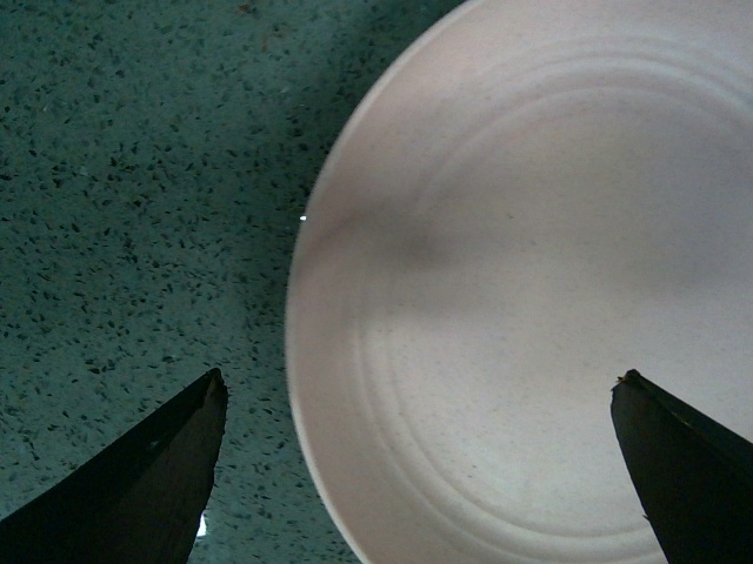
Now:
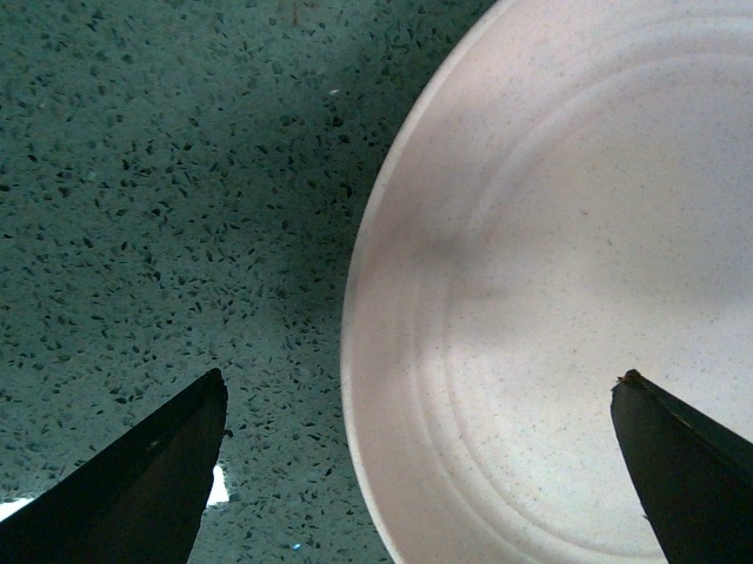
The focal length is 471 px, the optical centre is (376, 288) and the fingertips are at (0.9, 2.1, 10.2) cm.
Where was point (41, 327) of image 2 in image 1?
[28, 301]
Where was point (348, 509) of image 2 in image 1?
[298, 481]
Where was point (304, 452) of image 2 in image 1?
[259, 426]
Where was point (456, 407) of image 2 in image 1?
[396, 386]
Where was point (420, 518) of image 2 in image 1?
[361, 486]
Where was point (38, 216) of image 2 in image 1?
[33, 203]
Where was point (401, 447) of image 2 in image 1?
[346, 419]
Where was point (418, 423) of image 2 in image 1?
[361, 399]
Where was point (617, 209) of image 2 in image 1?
[539, 214]
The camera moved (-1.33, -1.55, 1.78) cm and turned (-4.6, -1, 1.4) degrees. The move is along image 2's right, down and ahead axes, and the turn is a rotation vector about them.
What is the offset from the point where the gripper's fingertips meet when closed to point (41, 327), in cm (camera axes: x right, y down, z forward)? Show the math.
Same point in image 1: (28, 301)
Lens distortion: small
Without the rotation = (28, 301) rotated by (4.6, 1, -1.4) degrees = (40, 272)
Parallax in y = 272 - 327 = -55 px
Pixels from centre = 272 - 288 = -16 px
Depth = (focal length * move down - pixels from centre * move ahead) / parallax = (471 * (-1.55) - (-16) * 1.78) / (-55) = (-730.05 - (-28.48)) / (-55) = -701.57 / (-55) = 12.8 cm
Right of the camera = (x - centre x) * depth / focal length = (41 - 376) * 12.8 / 471 = -9.1 cm
Down from the camera = (y - centre y) * depth / focal length = (327 - 288) * 12.8 / 471 = 1.1 cm
From the fingertips = (right, down, depth) - fingertips = (-9.1, 1.1, 12.8) - (0.9, 2.1, 10.2) = (-10.0, -1.0, 2.6) cm
Would closing now pinch that exact spot? no
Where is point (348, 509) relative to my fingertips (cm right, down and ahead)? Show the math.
Same point in image 1: (298, 481)
Lens distortion: small
Without the rotation = (298, 481) rotated by (4.6, 1, -1.4) degrees = (313, 439)
Parallax in y = 439 - 509 = -70 px
Pixels from centre = 439 - 288 = 151 px
Depth = (focal length * move down - pixels from centre * move ahead) / parallax = (471 * (-1.55) - 151 * 1.78) / (-70) = (-730.05 - 268.78) / (-70) = -998.83 / (-70) = 14.3 cm
Right of the camera = (x - centre x) * depth / focal length = (348 - 376) * 14.3 / 471 = -0.9 cm
Down from the camera = (y - centre y) * depth / focal length = (509 - 288) * 14.3 / 471 = 6.7 cm
From the fingertips = (right, down, depth) - fingertips = (-0.9, 6.7, 14.3) - (0.9, 2.1, 10.2) = (-1.8, 4.6, 4.1) cm
Would closing now pinch that exact spot? no
